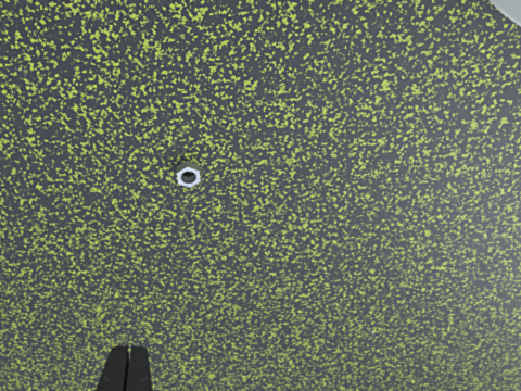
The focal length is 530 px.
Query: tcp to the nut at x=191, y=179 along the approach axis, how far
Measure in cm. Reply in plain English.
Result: About 10.8 centimeters, forward only.
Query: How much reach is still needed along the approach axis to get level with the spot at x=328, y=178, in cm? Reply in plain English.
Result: The spot at x=328, y=178: 11.2 centimeters.
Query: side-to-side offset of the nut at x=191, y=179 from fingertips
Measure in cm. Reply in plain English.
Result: Roughly 1.6 centimeters right for the nut at x=191, y=179.
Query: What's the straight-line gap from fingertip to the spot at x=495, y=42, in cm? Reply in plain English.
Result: My estimate: 17.6 centimeters.
